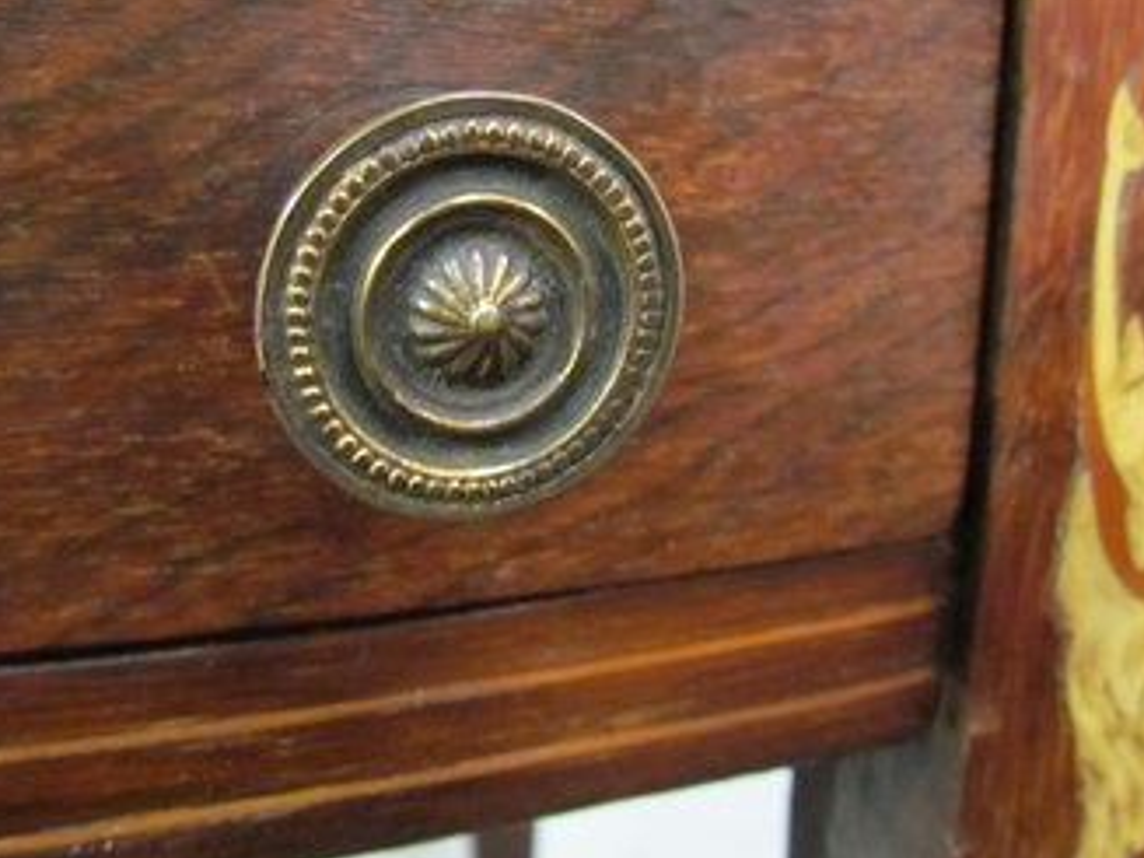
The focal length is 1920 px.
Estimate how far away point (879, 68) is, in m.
0.225
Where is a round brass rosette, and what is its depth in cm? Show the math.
Location: (467, 306)
Edges: (309, 457), (627, 155)
Size in the image = sqrt((627 - 309)**2 + (457 - 155)**2) = 439 px
Actual size ~ 4.8 cm
Distance = focal length * actual size / size in the image = 1920 * 4.8 / 439 = 21.0 cm
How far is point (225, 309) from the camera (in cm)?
20.5
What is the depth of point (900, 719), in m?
0.251
